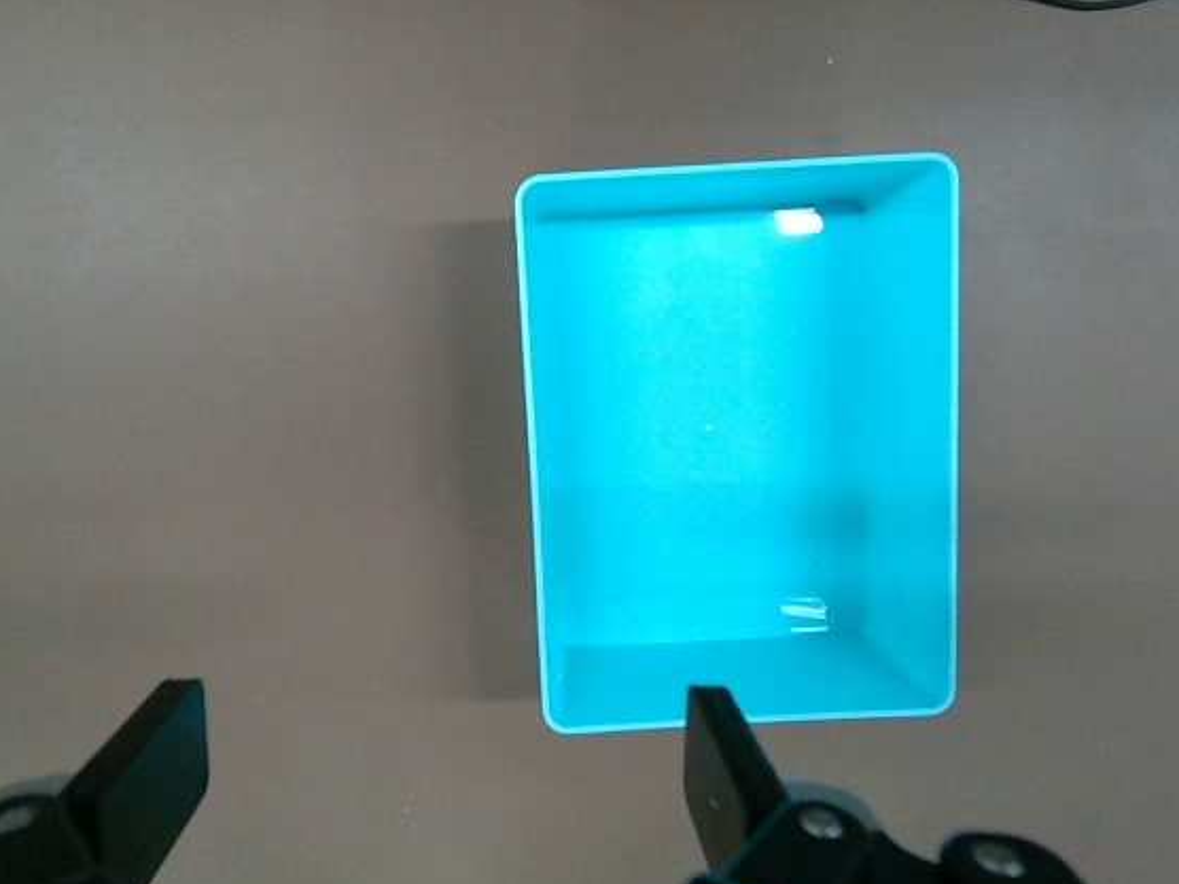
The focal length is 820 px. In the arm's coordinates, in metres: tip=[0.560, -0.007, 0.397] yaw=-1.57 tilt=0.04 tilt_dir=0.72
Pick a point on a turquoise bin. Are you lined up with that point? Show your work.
Turquoise bin: at (741, 327)
Spot straight below the gripper: (503, 446)
Error right in the image ~ 0.158 m
Error up in the image ~ 0.079 m
Image right, in the arm's axes = (cos(yaw), sin(yaw)) = (cos(-1.57), sin(-1.57)) = (0.001, -1.000)
Image up, in the arm's axes = (-sin(yaw), cos(yaw)) = (1.000, 0.001)
Move = error right * image right + error up * image up = 0.158 * (0.001, -1.000) + 0.079 * (1.000, 0.001) = (0.079, -0.158) m
Goal = tip + move = (0.560, -0.007) + (0.079, -0.158) = (0.639, -0.165) m
Length of the move = sqrt(0.079**2 + (-0.158)**2) = 0.177 m
Lined up (within 0.02 m)? 0.177 >= 0.02, so no
